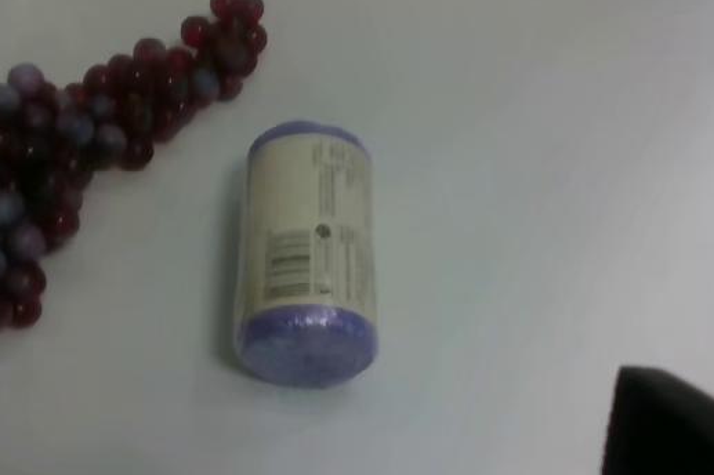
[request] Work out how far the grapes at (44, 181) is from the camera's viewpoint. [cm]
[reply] 39.8 centimeters.
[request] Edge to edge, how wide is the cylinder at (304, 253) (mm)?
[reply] 60 millimeters.
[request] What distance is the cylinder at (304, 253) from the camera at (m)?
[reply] 0.360 meters.
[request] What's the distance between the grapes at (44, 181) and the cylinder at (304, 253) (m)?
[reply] 0.133 meters.
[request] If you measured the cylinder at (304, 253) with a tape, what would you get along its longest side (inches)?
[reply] 4.9 inches.
